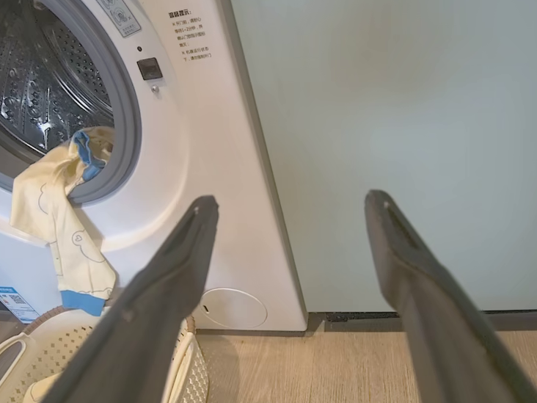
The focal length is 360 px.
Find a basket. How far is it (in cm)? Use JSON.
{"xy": [50, 339], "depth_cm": 56.9}
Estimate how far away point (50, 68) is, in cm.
53.6
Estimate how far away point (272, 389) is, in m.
0.551
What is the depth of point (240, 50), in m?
0.358
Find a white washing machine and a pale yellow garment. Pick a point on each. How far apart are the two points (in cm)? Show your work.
White washing machine: pixel (31, 16), depth ≈ 50.0 cm
Pale yellow garment: pixel (45, 218), depth ≈ 51.8 cm
Offset across the image ≈ 29.3 cm
Depth offset = 51.8 − 50.0 = 1.8 cm
Total distance = √(offset across the image² + depth offset²) = √(29.3² + 1.8²) = 29.4 cm
